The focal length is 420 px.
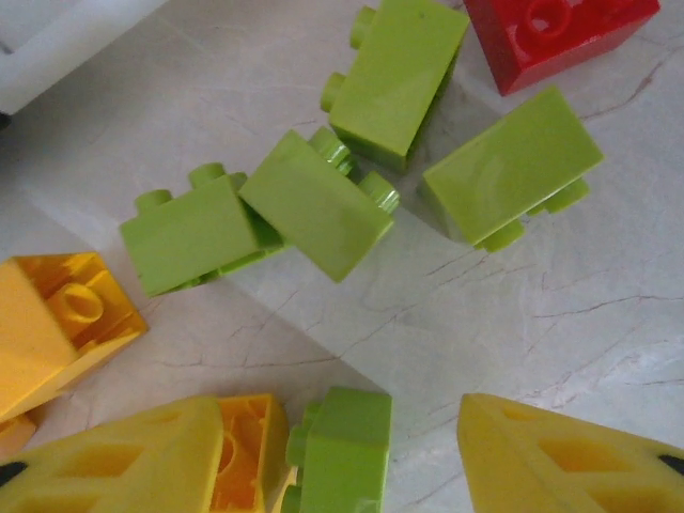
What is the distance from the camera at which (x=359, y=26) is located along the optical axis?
9.3 cm

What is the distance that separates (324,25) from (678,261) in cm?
11.8

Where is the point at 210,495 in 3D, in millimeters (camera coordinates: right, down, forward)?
(-26, 48, 85)

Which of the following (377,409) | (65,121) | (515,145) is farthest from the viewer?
(65,121)

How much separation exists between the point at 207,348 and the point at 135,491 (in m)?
0.078

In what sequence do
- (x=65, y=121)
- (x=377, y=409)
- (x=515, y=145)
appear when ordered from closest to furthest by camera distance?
(x=515, y=145), (x=377, y=409), (x=65, y=121)

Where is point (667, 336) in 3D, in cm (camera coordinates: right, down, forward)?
(9.0, 2.1, 11.2)

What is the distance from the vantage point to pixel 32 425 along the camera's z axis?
0.138 m

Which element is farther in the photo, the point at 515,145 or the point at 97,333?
the point at 97,333

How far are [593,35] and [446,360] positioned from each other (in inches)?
3.49

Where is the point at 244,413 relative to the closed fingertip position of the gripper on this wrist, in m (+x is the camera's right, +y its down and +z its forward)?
(-0.027, 0.009, 0.027)

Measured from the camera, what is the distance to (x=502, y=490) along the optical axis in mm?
70

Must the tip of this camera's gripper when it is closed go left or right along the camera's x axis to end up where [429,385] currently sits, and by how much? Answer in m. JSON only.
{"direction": "right", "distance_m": 0.027}

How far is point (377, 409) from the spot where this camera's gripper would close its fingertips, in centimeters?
2.6

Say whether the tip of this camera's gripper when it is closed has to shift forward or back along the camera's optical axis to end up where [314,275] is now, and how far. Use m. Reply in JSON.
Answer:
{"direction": "forward", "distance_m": 0.033}

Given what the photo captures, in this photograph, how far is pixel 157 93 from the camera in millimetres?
131

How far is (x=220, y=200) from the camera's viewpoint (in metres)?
0.097

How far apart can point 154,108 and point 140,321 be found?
0.067 m

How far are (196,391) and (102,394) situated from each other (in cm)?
3.4

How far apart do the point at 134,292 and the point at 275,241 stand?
0.059 m

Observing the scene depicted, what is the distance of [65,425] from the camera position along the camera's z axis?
14.3 centimetres

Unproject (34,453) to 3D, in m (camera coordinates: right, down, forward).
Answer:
(-0.047, 0.031, 0.065)

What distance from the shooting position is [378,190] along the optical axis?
0.093 meters

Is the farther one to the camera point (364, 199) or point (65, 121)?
point (65, 121)

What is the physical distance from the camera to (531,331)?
0.386 ft

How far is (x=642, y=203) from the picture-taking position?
0.111m
